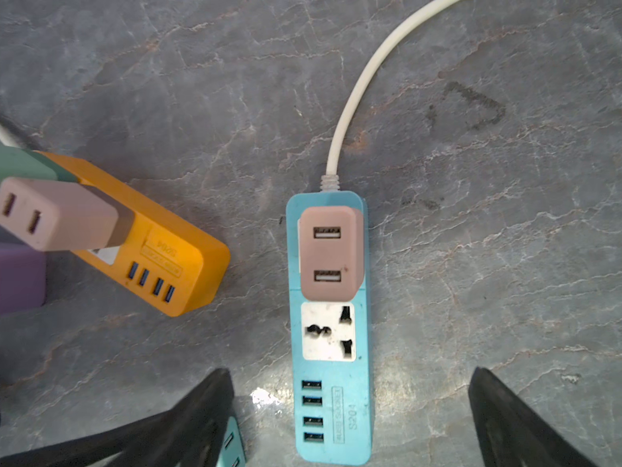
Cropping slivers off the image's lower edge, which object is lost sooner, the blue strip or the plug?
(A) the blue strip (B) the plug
(A)
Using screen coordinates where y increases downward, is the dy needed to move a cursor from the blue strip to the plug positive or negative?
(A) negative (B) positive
(A)
